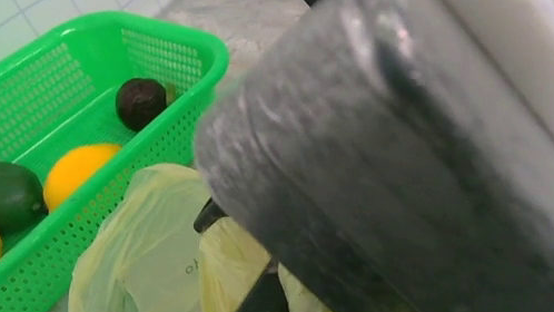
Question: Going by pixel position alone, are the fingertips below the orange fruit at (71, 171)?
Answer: yes

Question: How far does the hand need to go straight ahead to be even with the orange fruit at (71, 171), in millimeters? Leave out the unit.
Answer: 255

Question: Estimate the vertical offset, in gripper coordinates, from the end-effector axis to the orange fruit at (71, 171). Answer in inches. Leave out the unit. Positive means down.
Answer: 5.9

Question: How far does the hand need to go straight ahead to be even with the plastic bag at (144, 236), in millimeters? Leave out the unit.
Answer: 43

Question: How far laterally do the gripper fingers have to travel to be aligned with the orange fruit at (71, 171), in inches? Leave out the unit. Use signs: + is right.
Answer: -8.8

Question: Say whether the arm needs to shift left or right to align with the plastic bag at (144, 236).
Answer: left

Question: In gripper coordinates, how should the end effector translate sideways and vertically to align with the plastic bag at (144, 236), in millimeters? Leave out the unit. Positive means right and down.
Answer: -60, 31

